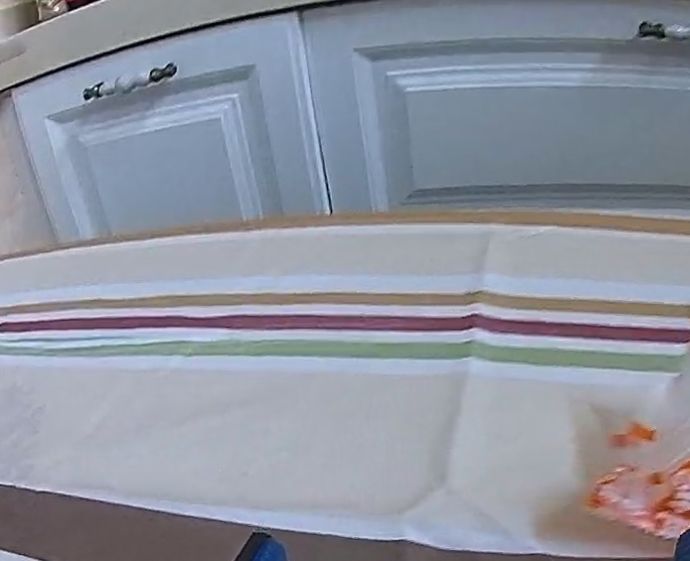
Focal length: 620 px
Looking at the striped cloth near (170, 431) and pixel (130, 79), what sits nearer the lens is the striped cloth near (170, 431).
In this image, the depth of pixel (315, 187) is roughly 69 cm.
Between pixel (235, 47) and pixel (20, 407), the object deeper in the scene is pixel (235, 47).
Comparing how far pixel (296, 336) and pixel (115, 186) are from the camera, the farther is pixel (115, 186).
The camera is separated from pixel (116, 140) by 69 cm.
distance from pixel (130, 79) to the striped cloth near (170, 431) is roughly 51 cm
